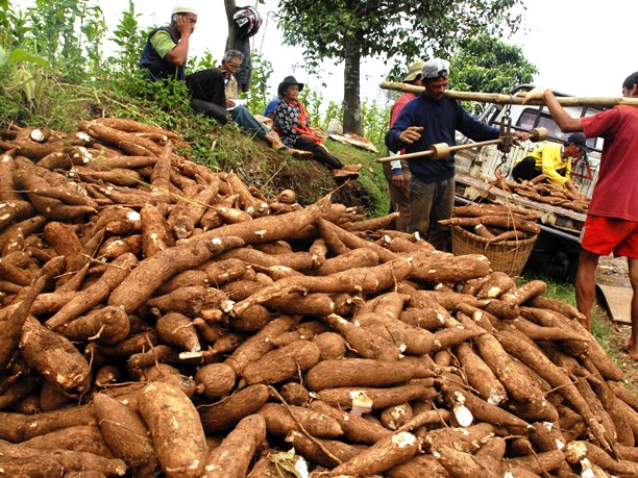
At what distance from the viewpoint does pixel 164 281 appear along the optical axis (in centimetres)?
264

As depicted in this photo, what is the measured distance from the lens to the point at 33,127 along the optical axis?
4.27m

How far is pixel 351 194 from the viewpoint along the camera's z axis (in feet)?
23.9

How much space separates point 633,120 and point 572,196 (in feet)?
8.02

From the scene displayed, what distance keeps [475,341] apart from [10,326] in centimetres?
242

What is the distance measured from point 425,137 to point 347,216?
1.60 meters

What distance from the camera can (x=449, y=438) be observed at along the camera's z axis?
230 cm

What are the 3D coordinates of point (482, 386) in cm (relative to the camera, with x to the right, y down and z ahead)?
(88, 80, 274)

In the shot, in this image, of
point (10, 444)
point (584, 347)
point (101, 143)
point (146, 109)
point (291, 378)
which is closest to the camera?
point (10, 444)

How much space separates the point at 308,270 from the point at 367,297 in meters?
0.41

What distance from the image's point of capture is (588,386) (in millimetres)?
3144

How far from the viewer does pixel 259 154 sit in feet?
20.4

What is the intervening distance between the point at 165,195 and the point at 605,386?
321 centimetres

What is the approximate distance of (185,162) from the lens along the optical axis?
4.42 m

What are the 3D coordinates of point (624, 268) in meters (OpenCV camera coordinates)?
(5.01, 0.48, 8.26)

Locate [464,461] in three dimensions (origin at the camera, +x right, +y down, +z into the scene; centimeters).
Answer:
(62, 94, 215)

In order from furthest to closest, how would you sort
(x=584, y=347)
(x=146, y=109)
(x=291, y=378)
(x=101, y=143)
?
(x=146, y=109) > (x=101, y=143) > (x=584, y=347) > (x=291, y=378)

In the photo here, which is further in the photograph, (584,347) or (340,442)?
(584,347)

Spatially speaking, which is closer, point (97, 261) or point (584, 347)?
point (97, 261)

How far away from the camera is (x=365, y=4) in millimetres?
9468

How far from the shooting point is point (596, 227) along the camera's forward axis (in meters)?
4.42

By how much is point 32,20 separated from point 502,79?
13.7 meters

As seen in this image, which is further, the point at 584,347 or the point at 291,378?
the point at 584,347
